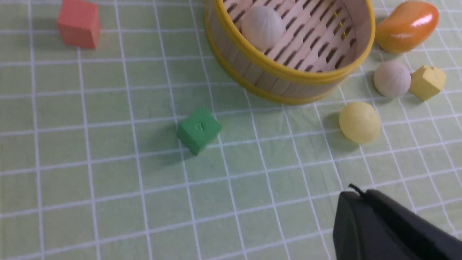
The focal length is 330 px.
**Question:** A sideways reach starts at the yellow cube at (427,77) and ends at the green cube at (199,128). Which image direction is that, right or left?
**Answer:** left

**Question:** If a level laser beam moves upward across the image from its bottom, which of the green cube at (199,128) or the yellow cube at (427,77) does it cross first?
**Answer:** the green cube

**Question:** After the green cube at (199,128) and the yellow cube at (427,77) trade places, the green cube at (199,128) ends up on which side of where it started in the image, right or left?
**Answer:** right

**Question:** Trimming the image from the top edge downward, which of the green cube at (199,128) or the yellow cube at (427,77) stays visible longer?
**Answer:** the green cube

